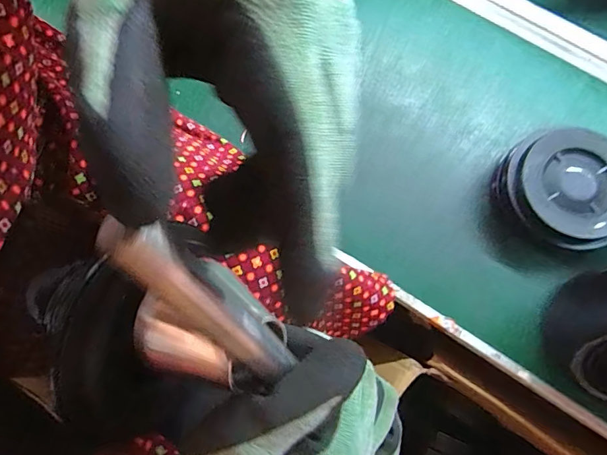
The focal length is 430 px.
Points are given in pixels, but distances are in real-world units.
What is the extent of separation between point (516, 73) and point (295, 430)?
0.484 metres

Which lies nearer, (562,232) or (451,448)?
(562,232)

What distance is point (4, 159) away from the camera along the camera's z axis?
23.1cm

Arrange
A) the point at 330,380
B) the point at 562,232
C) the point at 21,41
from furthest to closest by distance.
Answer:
the point at 562,232
the point at 21,41
the point at 330,380

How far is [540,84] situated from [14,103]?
516mm

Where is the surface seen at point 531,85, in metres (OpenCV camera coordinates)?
(0.256, -0.161, 0.504)

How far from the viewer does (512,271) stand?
0.455m

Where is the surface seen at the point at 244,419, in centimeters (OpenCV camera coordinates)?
(-2.5, 8.1, 17.9)

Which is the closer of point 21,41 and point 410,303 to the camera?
point 21,41

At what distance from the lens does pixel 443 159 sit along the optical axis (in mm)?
482

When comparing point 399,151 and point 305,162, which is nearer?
point 305,162

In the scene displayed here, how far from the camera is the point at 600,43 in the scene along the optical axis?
0.507 meters

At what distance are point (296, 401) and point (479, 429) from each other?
493mm

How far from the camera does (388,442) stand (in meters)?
0.252

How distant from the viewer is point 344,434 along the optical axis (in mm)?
191

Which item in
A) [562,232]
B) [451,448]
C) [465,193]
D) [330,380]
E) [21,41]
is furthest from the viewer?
[451,448]

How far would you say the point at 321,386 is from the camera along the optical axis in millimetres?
178

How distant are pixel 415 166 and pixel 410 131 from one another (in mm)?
41

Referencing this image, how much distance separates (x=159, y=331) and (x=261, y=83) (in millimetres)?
144

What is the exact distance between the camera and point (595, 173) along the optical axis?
43.5 centimetres

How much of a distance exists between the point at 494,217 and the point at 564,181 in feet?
0.232

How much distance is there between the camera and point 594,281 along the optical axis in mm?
415

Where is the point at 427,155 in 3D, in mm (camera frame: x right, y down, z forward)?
(134, -78, 481)
